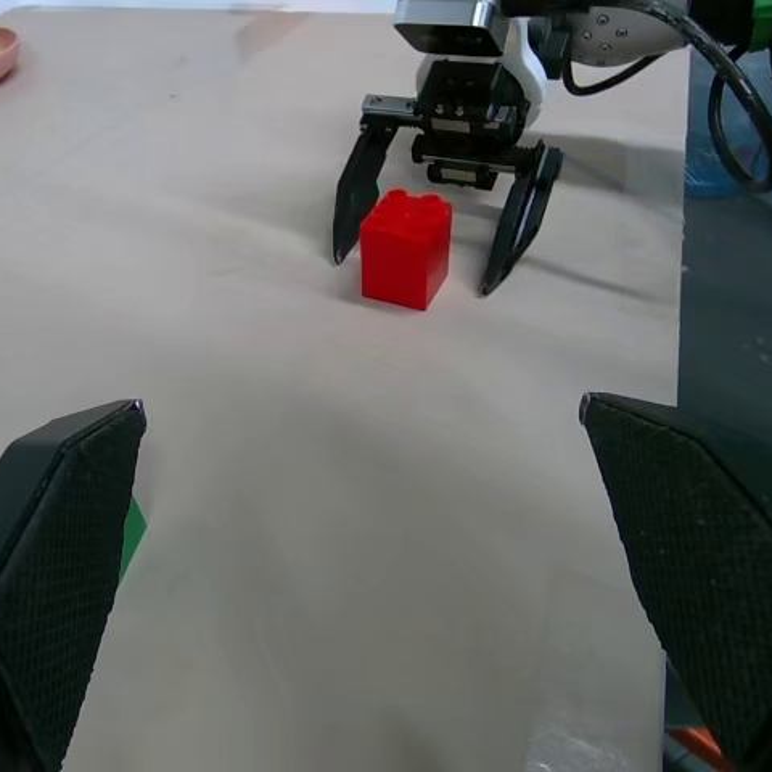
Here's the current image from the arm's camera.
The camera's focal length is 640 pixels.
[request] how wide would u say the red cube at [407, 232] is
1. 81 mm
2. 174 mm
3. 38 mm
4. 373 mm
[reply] 3
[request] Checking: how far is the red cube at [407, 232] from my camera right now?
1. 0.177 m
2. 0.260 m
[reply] 2
